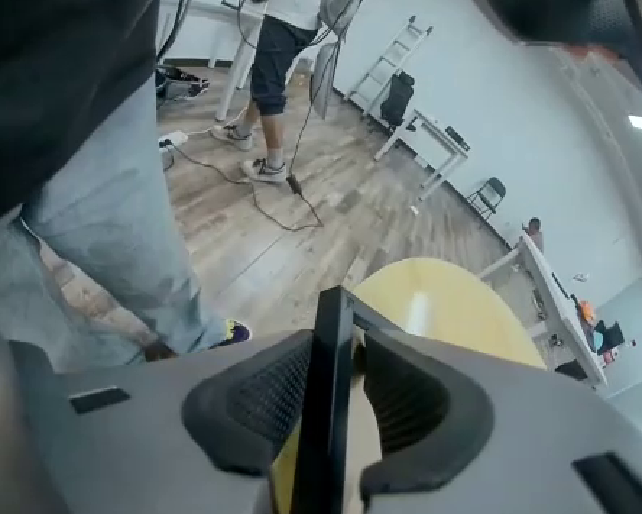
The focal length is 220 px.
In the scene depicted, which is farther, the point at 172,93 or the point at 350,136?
the point at 350,136

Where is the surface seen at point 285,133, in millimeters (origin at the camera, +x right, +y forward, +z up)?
(-332, 1730, 1074)

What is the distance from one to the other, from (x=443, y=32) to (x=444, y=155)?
7.200 ft

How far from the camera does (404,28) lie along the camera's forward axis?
2.221 metres

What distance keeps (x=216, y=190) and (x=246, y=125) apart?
20.20 inches

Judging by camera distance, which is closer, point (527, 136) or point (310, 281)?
point (310, 281)

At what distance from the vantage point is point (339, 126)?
2.455m

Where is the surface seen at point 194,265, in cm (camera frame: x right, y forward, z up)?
(-53.1, 86.9, -4.7)

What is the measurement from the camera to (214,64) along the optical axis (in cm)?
176.4

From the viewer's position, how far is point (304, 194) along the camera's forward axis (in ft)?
4.718

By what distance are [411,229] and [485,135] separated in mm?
2842

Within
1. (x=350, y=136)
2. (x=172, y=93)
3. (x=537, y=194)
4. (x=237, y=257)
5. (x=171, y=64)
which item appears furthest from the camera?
(x=537, y=194)

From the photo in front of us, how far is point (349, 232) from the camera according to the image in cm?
146.3

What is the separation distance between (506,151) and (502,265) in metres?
3.433

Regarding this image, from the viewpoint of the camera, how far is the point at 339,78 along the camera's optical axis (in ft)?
10.530

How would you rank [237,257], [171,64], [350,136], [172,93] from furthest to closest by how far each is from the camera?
1. [350,136]
2. [171,64]
3. [172,93]
4. [237,257]

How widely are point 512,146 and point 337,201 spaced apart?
3.712m

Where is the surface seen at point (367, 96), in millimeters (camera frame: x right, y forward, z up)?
(813, 3207, 2869)

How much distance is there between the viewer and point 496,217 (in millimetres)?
3505

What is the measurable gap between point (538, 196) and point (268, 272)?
4840 millimetres

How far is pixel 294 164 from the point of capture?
1560mm

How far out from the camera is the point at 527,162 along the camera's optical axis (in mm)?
2688

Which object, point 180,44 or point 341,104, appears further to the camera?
point 341,104
